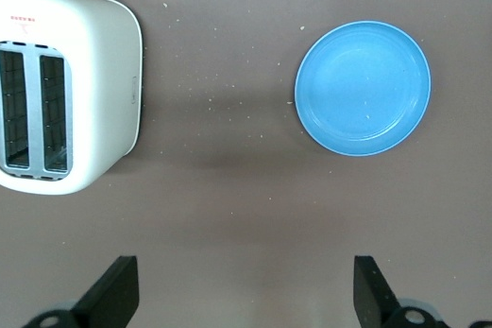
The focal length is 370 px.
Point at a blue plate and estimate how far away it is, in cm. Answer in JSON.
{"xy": [363, 88], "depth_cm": 54.7}
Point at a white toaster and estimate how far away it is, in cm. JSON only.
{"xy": [56, 57], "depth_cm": 37.5}
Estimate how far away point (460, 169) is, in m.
0.592
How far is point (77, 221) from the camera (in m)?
0.601
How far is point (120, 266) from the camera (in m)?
0.138
